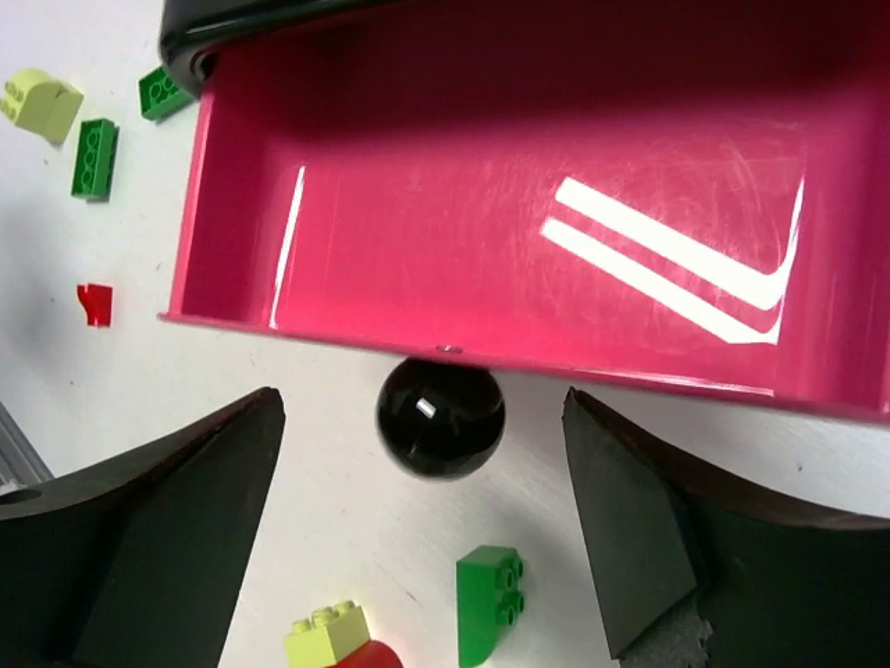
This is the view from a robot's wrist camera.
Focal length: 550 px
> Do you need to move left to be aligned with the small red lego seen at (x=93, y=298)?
Yes.
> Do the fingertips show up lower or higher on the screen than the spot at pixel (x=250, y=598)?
Higher.
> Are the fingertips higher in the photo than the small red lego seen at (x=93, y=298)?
No.
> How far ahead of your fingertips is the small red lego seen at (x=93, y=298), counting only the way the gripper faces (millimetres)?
211 millimetres.
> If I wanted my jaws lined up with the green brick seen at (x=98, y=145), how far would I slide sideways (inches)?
Left by 11.1 inches.
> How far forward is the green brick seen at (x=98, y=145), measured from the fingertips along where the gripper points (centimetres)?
32.3 centimetres.
